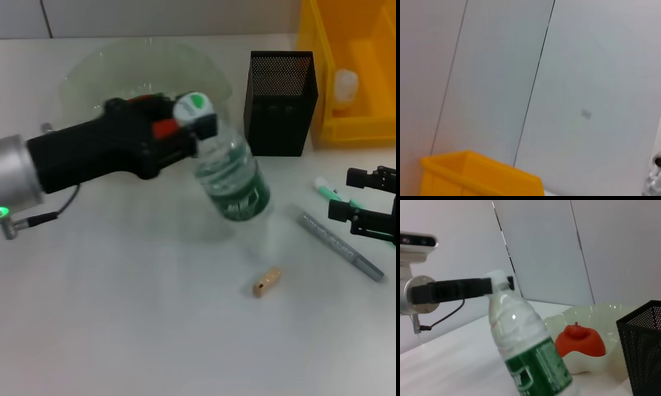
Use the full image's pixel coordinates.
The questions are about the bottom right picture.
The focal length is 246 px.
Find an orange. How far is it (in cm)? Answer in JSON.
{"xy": [581, 341], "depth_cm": 40.6}
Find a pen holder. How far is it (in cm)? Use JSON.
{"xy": [644, 343], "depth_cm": 27.6}
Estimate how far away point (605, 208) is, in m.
0.530
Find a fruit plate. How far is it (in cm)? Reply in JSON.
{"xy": [608, 312], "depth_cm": 51.6}
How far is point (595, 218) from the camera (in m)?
0.558
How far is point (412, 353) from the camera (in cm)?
75.9
